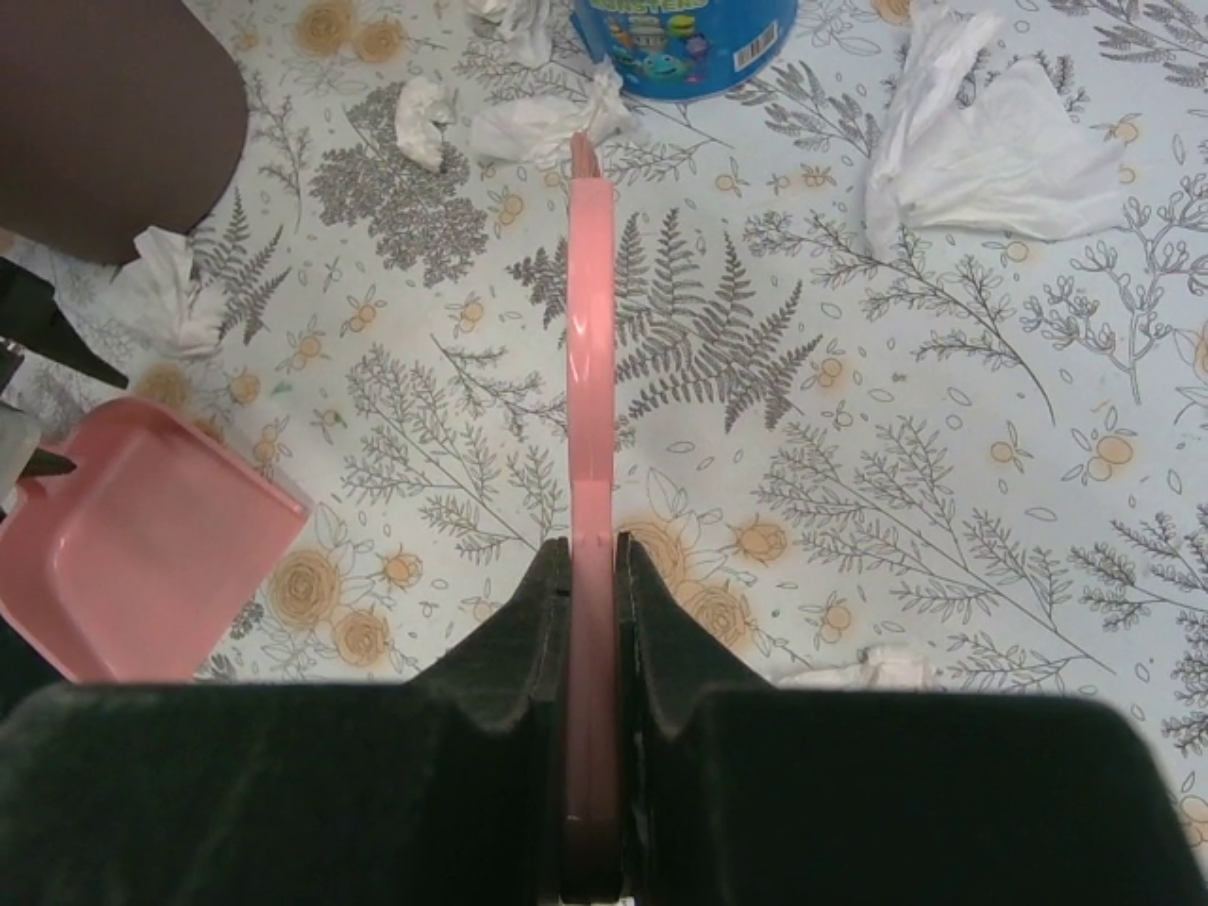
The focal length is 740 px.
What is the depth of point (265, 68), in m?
0.438
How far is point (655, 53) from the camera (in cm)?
33.6
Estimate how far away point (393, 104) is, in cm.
41.2
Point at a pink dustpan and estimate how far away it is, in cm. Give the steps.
Location: (136, 555)
Endpoints: (47, 657), (211, 440)
Apparent span = sqrt((211 - 47)^2 + (657 - 440)^2) = 272 px
Real span ≈ 13.5 cm
Depth = focal length * real span / apparent span = 740 * 13.5 / 272 = 36.7 cm
